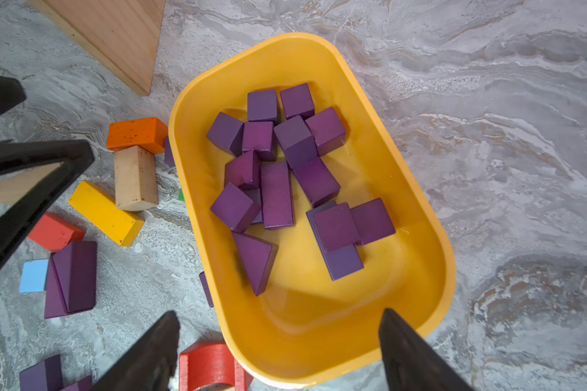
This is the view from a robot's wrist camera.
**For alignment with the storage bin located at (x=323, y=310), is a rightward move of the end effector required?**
yes

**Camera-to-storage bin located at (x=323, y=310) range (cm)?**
22.3 centimetres

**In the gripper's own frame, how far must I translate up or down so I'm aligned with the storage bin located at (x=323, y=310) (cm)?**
down: 10.7 centimetres

